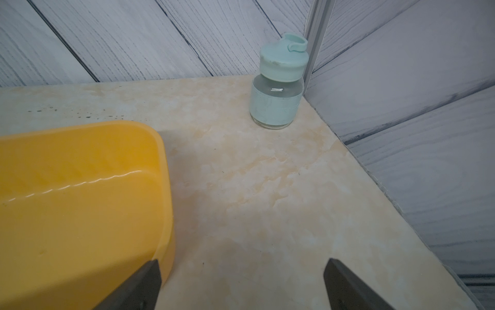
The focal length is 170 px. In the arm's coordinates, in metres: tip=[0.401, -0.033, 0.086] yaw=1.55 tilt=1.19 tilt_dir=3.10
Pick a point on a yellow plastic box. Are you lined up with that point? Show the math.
Yellow plastic box: at (86, 217)
Spot straight below the gripper: (239, 285)
Gap right in the image ≈ -0.156 m
Gap up in the image ≈ 0.050 m
Image right, in the arm's axes = (cos(yaw), sin(yaw)) = (cos(1.55), sin(1.55)) = (0.021, 1.000)
Image up, in the arm's axes = (-sin(yaw), cos(yaw)) = (-1.000, 0.021)
Move = gap right × image right + gap up × image up = -0.156 × (0.021, 1.000) + 0.050 × (-1.000, 0.021) = (-0.053, -0.155) m
New position = tip + move = (0.401, -0.033) + (-0.053, -0.155) = (0.348, -0.188) m
Length of the move = √((-0.053)² + (-0.155)²) = 0.164 m
Lined up (within 0.02 m)? 0.164 ≥ 0.02, so no
